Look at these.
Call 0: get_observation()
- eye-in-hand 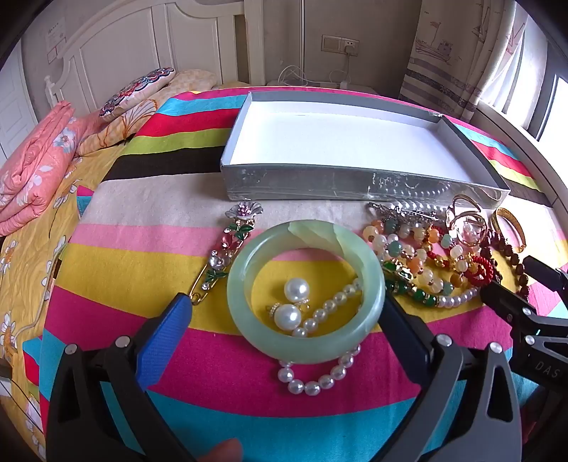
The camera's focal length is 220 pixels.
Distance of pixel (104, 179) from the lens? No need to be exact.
19 centimetres.
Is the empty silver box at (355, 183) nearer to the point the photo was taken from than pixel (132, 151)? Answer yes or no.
Yes.
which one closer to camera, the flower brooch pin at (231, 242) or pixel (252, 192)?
The flower brooch pin at (231, 242).
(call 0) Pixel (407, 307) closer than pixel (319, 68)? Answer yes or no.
Yes.
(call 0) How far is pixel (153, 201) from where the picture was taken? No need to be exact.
16 centimetres.
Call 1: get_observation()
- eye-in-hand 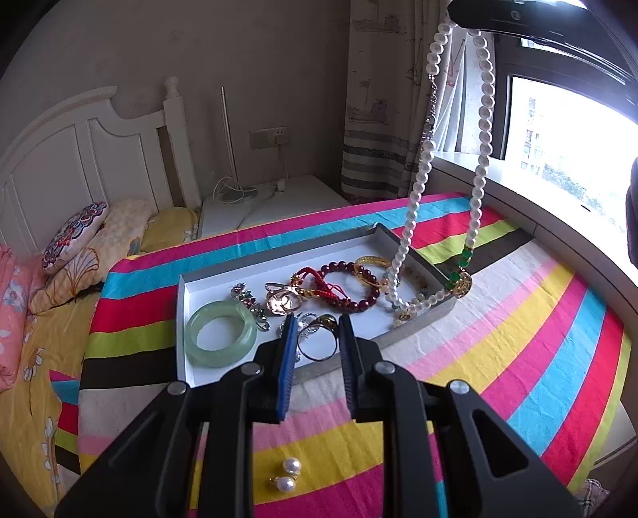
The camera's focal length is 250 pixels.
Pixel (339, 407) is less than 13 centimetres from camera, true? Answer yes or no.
No.
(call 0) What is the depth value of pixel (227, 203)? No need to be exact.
16 centimetres.
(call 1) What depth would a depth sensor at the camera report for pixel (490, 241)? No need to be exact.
37 centimetres.
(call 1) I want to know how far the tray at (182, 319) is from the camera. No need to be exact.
23 centimetres.
